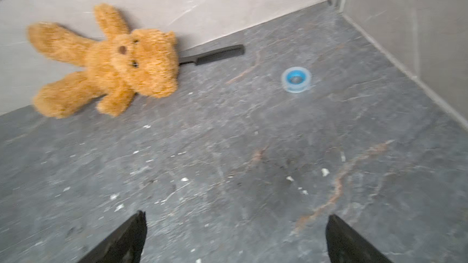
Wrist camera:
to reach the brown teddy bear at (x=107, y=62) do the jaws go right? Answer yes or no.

no

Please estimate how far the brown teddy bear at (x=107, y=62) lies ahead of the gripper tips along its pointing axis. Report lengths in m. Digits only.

0.336

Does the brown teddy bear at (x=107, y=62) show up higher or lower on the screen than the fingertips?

higher

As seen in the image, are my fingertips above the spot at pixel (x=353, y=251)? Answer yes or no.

yes

